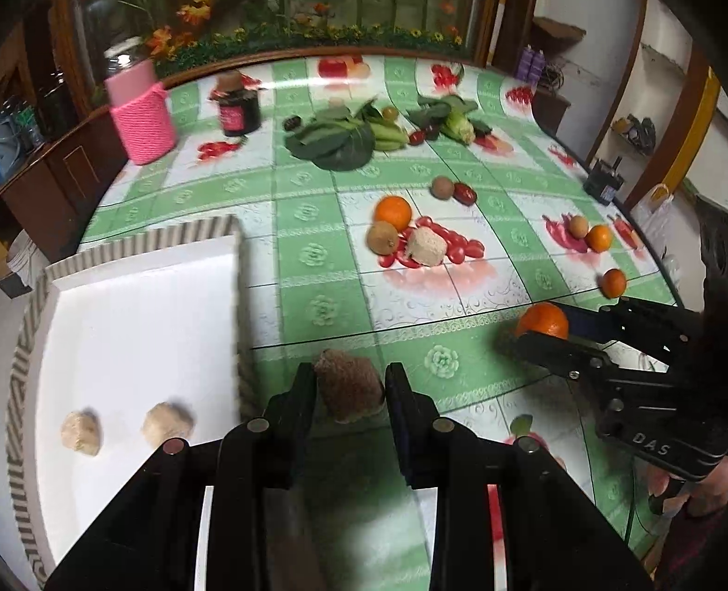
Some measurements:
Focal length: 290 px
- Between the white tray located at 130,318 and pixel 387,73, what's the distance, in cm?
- That's roughly 52.3 centimetres.
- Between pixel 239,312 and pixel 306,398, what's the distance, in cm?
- That's roughly 7.8 centimetres.
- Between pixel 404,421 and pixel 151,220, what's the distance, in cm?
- That's roughly 28.8 centimetres.
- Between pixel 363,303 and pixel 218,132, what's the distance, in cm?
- That's roughly 34.2 centimetres.
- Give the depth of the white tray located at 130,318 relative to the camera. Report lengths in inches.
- Depth: 6.5 inches.
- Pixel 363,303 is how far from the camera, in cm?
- Maybe 19.3 centimetres.
